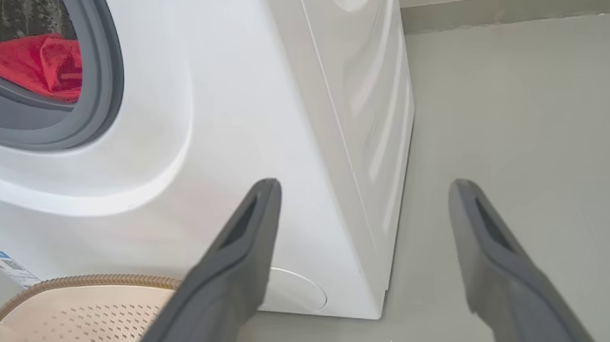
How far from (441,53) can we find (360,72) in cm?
51.4

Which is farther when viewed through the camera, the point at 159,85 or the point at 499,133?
the point at 499,133

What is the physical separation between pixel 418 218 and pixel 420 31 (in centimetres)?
50.9

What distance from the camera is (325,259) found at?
407 millimetres

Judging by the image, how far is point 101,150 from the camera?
41.5 centimetres

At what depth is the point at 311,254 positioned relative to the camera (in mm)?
407

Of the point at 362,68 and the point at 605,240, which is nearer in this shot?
the point at 362,68

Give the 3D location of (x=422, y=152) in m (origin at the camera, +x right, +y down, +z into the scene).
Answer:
(0.189, -0.029, 0.660)

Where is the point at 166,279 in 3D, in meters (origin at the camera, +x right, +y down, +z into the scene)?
(-0.139, 0.110, 0.469)

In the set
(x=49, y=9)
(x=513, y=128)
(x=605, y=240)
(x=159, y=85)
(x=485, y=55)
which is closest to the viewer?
(x=159, y=85)

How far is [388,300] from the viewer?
0.511 meters

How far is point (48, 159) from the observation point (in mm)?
451

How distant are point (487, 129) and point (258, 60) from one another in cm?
50.8

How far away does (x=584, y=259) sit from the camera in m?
0.467

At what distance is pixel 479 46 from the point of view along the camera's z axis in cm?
82.2

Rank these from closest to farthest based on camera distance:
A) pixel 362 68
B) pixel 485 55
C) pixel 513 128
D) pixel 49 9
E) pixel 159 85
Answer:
pixel 159 85 → pixel 362 68 → pixel 49 9 → pixel 513 128 → pixel 485 55

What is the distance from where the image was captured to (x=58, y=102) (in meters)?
0.449

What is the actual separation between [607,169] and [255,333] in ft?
1.658

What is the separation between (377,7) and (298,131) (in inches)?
10.34

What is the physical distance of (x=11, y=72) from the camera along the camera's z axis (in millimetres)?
461

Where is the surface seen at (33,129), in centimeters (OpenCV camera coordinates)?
(-25.3, -4.0, 42.3)

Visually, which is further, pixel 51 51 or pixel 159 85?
pixel 51 51

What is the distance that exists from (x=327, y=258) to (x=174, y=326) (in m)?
0.343
